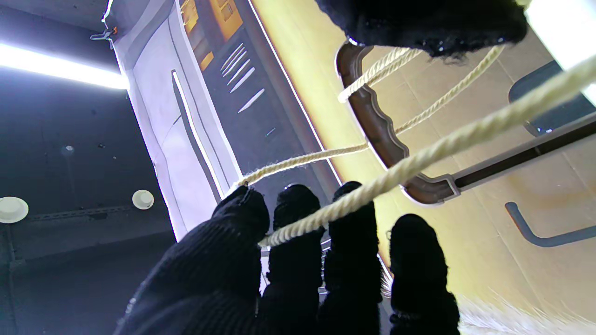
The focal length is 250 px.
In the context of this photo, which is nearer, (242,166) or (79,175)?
(242,166)

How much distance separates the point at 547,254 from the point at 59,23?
372.7cm

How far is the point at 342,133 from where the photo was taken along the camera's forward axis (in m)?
0.43

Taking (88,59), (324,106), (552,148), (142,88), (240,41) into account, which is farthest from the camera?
(88,59)

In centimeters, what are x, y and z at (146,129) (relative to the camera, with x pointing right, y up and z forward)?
(-46.8, 16.8, 83.3)

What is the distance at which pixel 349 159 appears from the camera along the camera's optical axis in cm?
42.8

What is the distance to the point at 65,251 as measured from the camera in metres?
1.73

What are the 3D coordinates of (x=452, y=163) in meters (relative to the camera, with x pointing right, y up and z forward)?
(0.229, 0.024, 0.353)

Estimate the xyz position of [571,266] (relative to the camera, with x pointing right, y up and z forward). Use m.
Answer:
(0.333, -0.101, 0.292)

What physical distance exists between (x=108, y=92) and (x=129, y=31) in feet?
7.12

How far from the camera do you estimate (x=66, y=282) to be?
65.41 inches

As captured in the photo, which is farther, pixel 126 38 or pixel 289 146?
pixel 126 38

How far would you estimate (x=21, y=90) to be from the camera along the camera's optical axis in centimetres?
200.5

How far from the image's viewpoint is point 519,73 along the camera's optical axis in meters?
0.31

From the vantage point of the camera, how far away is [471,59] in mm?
332

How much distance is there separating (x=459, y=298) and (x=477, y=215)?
0.12m

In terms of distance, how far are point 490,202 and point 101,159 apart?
8.863 ft

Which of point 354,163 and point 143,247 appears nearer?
point 354,163

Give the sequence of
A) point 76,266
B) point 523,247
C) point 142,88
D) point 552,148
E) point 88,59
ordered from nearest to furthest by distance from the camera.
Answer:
point 552,148 < point 523,247 < point 142,88 < point 76,266 < point 88,59

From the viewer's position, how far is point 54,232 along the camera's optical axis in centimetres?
174.2

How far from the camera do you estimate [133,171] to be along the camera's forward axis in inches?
94.01

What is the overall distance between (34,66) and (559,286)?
3182mm

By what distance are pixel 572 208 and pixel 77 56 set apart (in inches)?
136.50
